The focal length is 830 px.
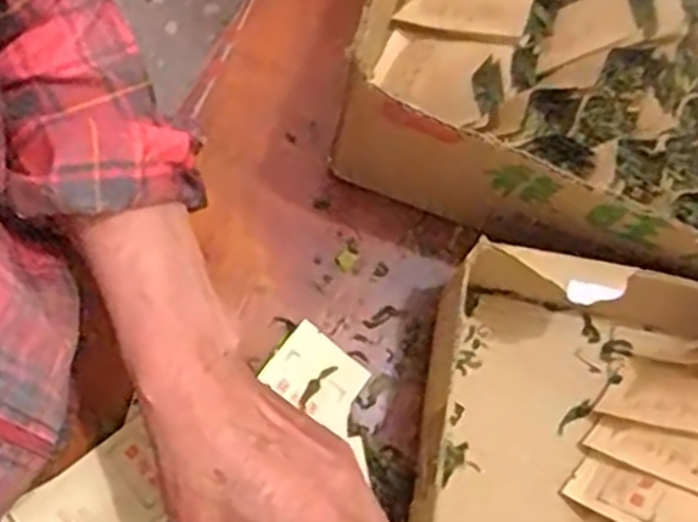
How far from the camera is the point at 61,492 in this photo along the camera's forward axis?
455 millimetres

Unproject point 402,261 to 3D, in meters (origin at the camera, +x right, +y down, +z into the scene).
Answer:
(0.033, 0.000, 0.526)

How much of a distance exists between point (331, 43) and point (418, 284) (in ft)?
0.59

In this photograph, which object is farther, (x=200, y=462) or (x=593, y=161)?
(x=593, y=161)

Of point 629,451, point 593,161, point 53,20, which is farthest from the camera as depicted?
point 629,451

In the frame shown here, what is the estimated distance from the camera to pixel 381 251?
0.53 meters

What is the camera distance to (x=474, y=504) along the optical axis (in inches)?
18.97

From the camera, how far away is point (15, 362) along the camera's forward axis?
332mm

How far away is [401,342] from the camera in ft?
1.69

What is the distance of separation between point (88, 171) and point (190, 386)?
10.4cm

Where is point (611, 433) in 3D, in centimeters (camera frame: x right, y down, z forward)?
(14.9, 9.8, 48.6)

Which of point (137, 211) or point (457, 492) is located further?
point (457, 492)

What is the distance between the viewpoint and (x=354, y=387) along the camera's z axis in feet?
1.64

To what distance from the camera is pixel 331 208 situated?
1.757ft

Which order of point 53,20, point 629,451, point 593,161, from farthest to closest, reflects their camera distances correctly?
point 629,451 → point 593,161 → point 53,20

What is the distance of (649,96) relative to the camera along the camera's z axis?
17.85 inches

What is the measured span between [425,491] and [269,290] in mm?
164

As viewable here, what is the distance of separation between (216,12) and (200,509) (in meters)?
1.27

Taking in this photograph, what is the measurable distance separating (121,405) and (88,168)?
0.620 feet

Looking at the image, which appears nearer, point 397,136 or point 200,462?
point 200,462

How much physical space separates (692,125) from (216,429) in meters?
0.32

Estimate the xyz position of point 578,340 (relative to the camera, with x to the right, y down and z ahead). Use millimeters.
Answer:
(139, 48, 515)

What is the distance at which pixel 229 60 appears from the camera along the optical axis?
1.830ft
